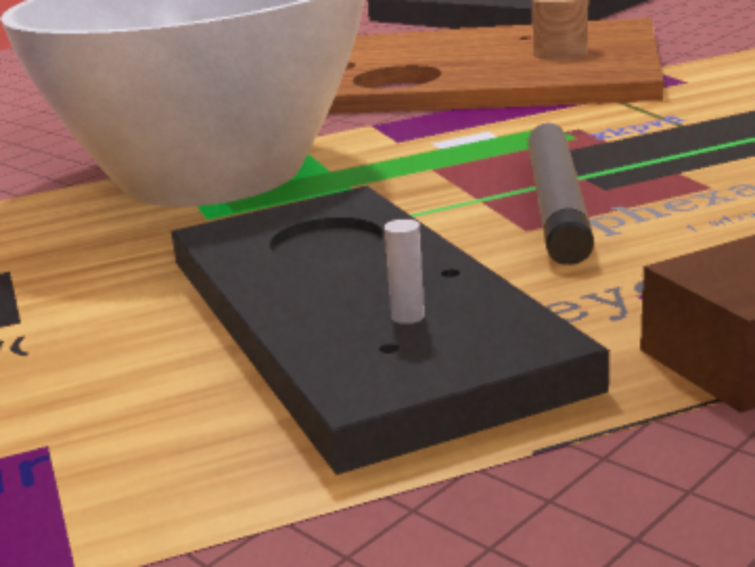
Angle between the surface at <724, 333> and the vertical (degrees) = 0 deg
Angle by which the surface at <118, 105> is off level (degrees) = 68 deg
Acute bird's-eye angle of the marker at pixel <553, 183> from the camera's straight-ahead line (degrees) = 6 deg
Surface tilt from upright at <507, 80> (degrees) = 88 deg
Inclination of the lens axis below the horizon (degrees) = 25 deg
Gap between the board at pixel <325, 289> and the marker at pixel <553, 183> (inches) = 1.0 inches
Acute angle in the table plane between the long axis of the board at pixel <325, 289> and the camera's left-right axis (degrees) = 66 deg
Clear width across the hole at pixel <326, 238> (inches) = 1.3 inches
